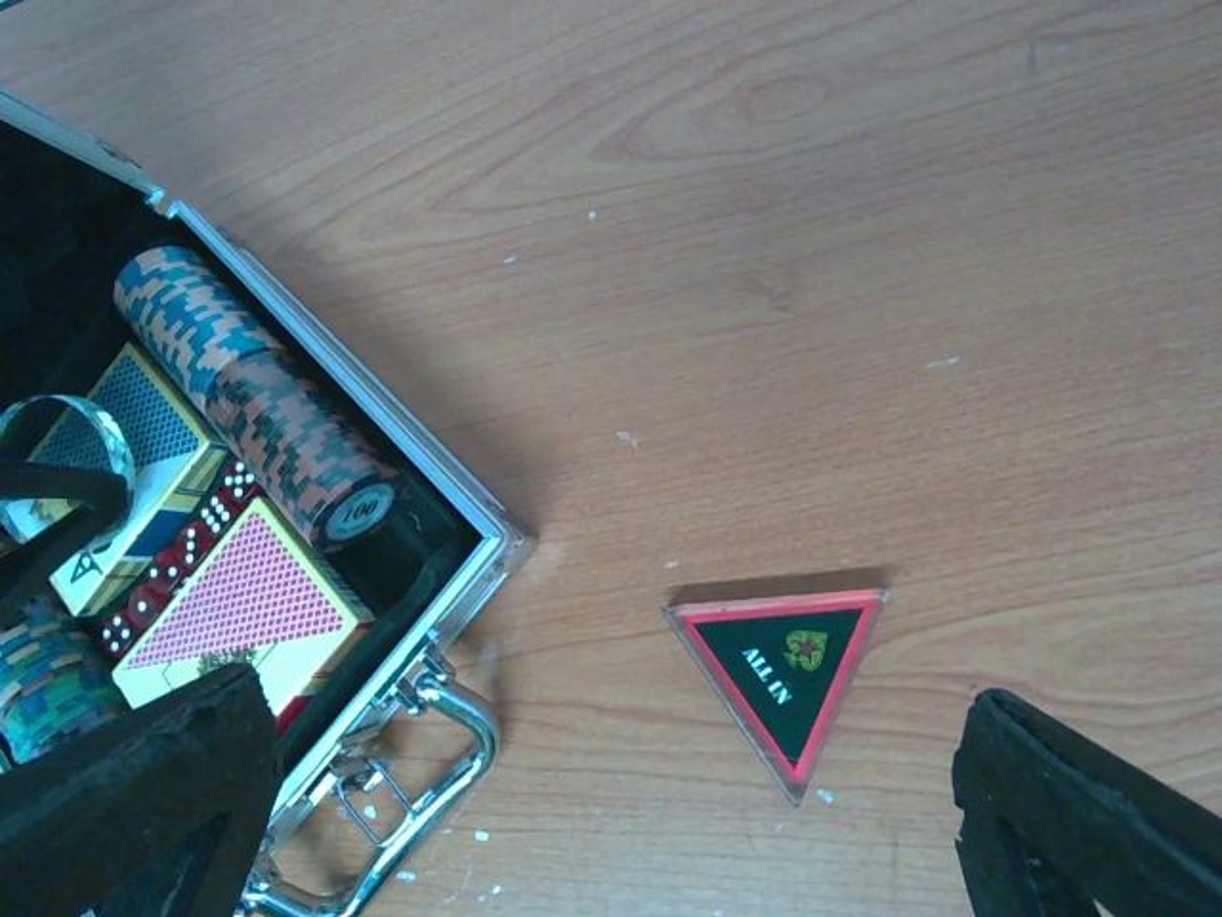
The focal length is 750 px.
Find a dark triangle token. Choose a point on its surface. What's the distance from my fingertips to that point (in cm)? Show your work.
Where the fingertips would meet: pixel (621, 709), depth: about 9.6 cm
Dark triangle token: pixel (778, 658), depth: about 22.9 cm
Forward = object depth - fingertip depth = 22.9 - 9.6 = 13.3 cm
Right of the fingertips: about 5.0 cm
Down from the fingertips: about 3.0 cm
Total distance = sqrt(forward^2 + right^2 + down^2) = sqrt(13.3^2 + 5.0^2 + 3.0^2) = 14.5 cm
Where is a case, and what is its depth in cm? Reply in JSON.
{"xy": [426, 572], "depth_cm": 23.3}
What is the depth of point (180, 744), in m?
0.076
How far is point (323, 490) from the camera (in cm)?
24.1
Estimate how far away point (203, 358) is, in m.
0.265
